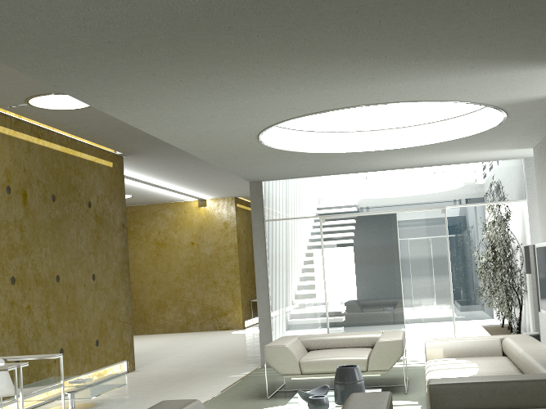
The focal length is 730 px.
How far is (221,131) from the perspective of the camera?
687 centimetres

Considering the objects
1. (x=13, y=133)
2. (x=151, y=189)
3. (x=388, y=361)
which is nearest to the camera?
(x=388, y=361)

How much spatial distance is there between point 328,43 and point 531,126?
13.1 ft

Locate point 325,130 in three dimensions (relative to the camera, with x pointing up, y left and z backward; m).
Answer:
(0.85, -0.61, -8.43)

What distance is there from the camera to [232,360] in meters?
11.5

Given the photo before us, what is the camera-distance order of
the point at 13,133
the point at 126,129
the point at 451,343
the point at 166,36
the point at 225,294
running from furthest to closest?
the point at 225,294, the point at 126,129, the point at 13,133, the point at 451,343, the point at 166,36

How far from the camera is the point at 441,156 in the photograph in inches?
369

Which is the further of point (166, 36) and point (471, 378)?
point (471, 378)

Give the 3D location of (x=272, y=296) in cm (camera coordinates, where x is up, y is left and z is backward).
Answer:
(-134, 1, -1051)

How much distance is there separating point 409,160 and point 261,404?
12.9 ft

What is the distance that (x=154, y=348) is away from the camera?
14.4 metres

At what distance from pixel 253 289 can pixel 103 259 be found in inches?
364

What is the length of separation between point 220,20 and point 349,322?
6.97m

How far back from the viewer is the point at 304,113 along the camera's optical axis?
20.7ft

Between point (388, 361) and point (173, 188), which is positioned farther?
point (173, 188)

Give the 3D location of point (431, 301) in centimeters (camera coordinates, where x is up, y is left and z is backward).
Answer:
(-135, -222, -1001)

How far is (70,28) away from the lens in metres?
3.91

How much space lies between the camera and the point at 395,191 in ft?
33.7

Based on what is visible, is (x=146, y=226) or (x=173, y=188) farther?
(x=146, y=226)

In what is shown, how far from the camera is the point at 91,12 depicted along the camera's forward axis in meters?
3.71

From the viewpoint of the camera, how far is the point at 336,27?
13.6ft

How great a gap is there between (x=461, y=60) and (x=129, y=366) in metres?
7.65

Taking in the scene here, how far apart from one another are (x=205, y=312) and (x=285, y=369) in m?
10.6
